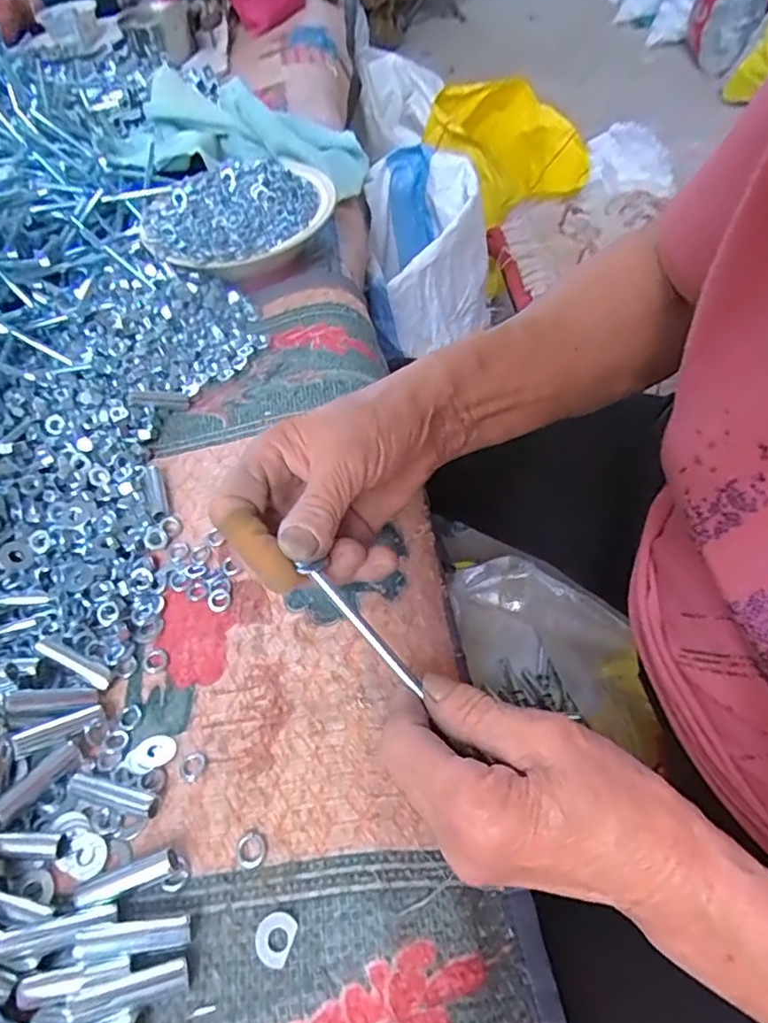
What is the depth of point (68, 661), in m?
0.308
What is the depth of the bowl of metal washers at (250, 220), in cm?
54.2
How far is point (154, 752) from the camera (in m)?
0.287
